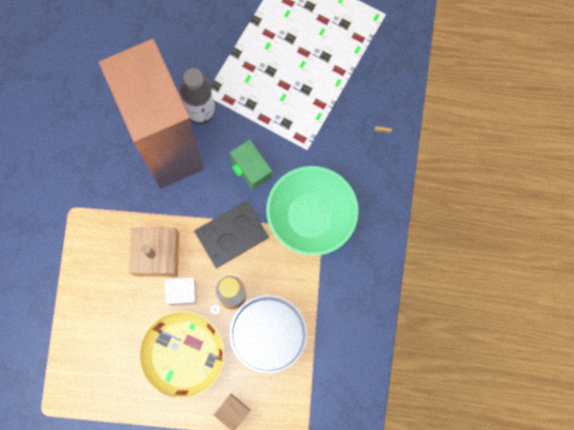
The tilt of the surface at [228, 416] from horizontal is 0 degrees.
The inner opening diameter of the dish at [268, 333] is 11.9 centimetres.
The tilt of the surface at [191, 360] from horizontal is 0 degrees.
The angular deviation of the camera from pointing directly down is 13 degrees.
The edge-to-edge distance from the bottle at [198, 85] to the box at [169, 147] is 1.3 centimetres.
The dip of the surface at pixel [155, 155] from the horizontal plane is 90 degrees.
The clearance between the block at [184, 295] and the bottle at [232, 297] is 3.7 centimetres.
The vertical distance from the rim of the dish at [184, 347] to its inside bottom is 3.4 centimetres.
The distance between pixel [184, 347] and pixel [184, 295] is 9.8 centimetres.
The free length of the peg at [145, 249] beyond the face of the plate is 5.3 centimetres.
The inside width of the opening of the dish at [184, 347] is 13.7 centimetres.
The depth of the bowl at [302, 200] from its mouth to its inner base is 4.0 centimetres.
